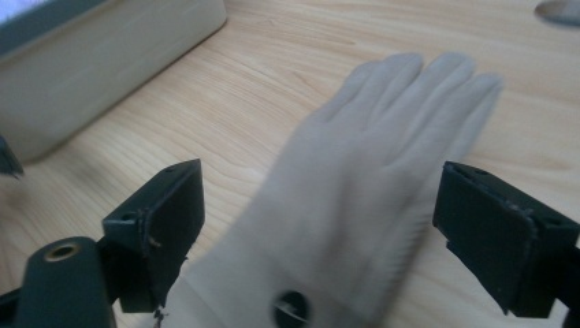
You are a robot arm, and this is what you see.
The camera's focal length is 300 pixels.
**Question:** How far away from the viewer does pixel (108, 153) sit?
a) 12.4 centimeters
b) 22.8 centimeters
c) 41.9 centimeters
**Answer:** b)

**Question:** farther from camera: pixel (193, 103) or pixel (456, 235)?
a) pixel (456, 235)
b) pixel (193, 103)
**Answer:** b)

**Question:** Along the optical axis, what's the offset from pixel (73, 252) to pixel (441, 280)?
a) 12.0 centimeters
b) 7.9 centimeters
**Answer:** b)

